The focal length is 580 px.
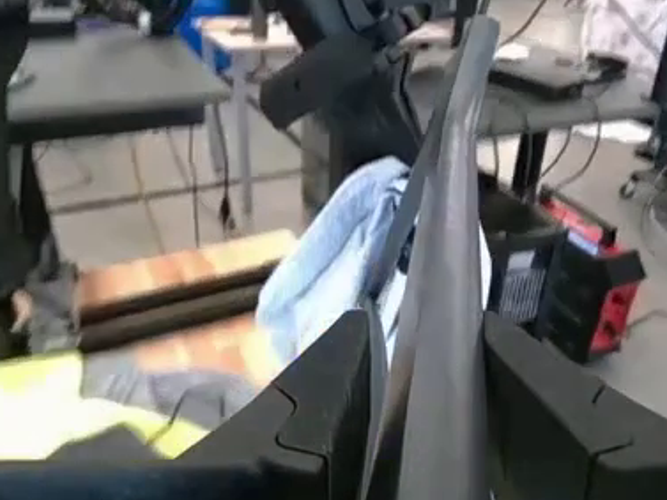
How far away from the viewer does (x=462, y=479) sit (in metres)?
0.07

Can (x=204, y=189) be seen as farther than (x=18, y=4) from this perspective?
Yes

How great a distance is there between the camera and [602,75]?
1.02m

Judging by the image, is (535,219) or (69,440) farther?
(535,219)

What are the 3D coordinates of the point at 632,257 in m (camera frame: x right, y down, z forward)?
(0.890, 0.021, 1.648)

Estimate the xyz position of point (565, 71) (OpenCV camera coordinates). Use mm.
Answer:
(419, -322, 1001)

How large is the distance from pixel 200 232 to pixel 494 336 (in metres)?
2.43

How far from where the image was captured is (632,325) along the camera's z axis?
1.98 meters

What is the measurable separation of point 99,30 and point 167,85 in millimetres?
430

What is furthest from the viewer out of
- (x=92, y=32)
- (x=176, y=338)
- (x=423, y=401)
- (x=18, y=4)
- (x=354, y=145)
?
(x=92, y=32)

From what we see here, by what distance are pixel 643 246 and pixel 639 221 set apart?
0.24 m

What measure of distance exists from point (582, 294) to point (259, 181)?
1717mm

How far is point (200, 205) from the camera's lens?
2.65m

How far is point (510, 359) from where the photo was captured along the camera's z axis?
0.08m

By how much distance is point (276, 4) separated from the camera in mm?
350

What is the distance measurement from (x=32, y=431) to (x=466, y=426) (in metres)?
0.56

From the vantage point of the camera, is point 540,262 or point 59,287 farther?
point 540,262

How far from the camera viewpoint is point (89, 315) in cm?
71.9

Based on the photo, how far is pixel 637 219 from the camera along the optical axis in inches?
104.54

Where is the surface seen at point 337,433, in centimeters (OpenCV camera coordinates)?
(0.1, 2.0, 6.3)

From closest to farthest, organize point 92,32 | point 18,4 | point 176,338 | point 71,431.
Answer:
point 18,4, point 71,431, point 176,338, point 92,32

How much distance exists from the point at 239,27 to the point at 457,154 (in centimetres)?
261.3

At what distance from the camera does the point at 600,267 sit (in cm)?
163.2
